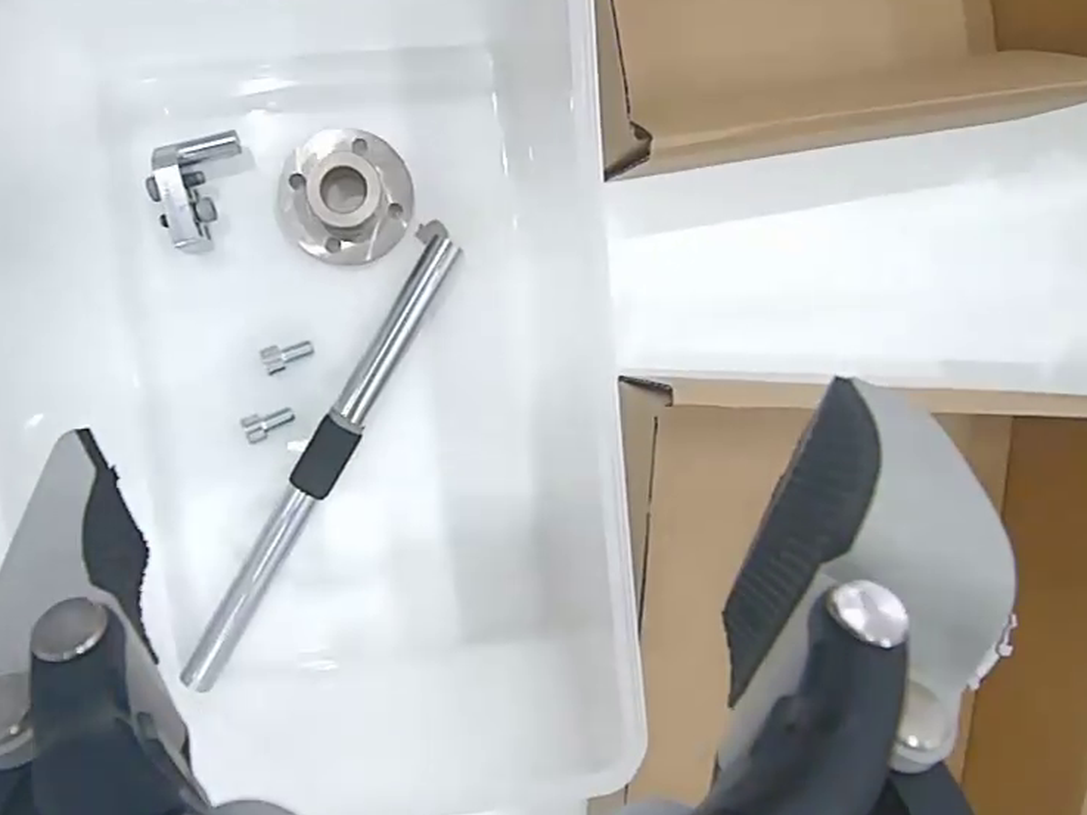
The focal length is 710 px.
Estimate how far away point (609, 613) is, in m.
0.238
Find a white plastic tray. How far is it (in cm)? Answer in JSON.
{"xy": [443, 647], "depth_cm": 32.8}
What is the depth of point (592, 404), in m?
0.232
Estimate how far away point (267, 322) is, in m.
0.307
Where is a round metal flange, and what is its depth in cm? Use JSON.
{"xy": [345, 198], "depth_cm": 30.4}
